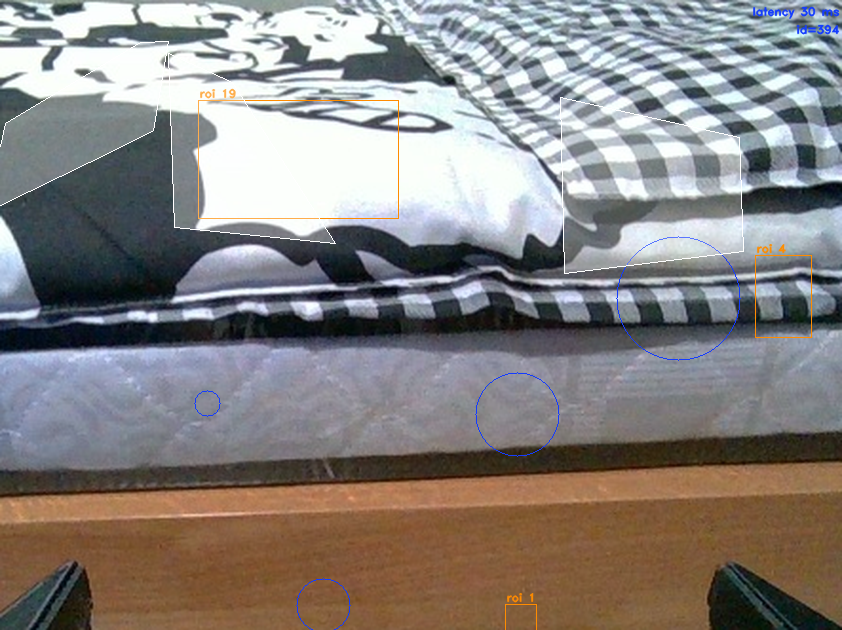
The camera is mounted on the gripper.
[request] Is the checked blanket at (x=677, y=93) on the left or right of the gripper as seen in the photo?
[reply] Right
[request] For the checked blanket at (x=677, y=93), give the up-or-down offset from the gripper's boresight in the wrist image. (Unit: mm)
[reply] 29 millimeters up
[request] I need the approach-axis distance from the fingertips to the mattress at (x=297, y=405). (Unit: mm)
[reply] 187 millimeters
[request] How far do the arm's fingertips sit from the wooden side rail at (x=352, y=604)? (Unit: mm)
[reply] 229 millimeters
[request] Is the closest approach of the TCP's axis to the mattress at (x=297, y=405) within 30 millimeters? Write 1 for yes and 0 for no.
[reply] 0
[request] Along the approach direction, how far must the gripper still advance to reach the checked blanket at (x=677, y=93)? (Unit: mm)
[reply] 286 millimeters
